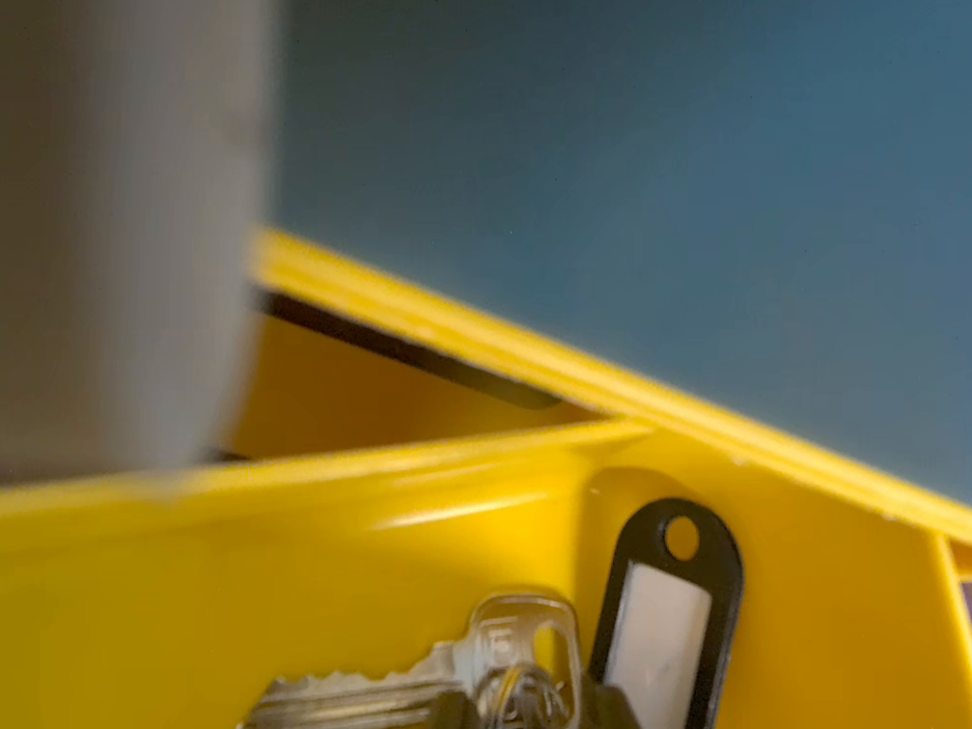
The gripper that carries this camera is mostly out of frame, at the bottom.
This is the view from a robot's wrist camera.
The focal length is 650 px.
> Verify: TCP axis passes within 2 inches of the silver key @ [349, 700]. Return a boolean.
True
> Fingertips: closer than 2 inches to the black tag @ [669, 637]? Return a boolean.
True
